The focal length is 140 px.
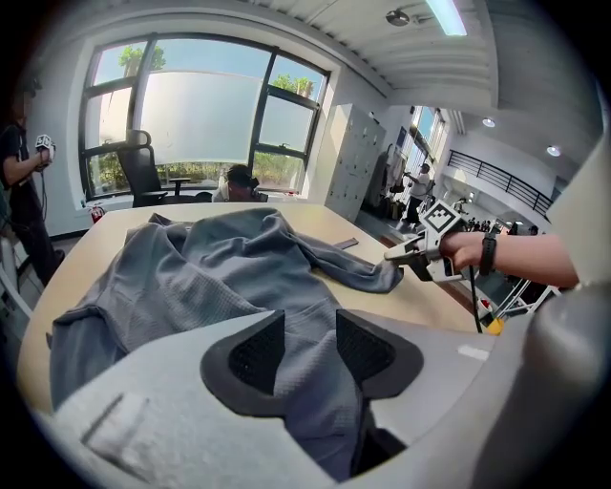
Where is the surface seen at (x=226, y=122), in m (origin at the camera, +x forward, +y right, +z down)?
(1.398, -1.041, -1.535)

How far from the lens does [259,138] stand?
1708mm

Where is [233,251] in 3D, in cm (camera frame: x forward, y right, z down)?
(27.1, -14.9, 2.0)

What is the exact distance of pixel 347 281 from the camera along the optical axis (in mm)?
294

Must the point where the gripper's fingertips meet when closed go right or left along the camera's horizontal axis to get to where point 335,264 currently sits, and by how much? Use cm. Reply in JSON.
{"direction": "right", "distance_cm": 5.6}

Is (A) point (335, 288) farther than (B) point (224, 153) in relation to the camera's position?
No

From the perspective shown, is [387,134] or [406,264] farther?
[387,134]

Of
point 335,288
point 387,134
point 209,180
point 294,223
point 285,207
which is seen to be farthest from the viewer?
point 387,134

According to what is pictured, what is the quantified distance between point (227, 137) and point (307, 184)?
1365 mm

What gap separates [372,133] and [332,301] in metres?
2.367

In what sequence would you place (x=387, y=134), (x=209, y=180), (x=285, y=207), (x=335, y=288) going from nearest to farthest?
1. (x=335, y=288)
2. (x=285, y=207)
3. (x=209, y=180)
4. (x=387, y=134)

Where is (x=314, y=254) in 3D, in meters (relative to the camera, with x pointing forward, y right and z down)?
(0.320, 0.016, 0.029)

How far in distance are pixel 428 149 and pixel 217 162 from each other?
21.295ft

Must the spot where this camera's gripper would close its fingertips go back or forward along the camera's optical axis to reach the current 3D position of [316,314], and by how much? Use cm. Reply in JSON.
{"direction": "forward", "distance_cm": 9.5}

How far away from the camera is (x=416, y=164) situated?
3.920 meters

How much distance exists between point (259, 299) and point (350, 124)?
207.7cm

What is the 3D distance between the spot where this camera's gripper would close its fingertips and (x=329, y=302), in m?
0.129

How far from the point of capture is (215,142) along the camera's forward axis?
1.475 metres

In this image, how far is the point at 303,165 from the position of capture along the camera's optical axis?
7.340 feet

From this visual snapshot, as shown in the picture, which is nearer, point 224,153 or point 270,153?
point 224,153

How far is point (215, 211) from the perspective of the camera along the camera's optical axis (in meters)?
0.444

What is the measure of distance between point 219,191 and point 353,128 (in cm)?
172.7

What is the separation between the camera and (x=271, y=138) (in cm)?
178.0

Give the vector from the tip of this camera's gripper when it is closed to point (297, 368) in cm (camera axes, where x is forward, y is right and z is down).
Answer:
(2.6, -2.0, 9.5)

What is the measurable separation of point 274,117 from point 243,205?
194.5 cm

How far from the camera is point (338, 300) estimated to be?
25.2 cm

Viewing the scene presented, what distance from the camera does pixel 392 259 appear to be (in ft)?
1.052
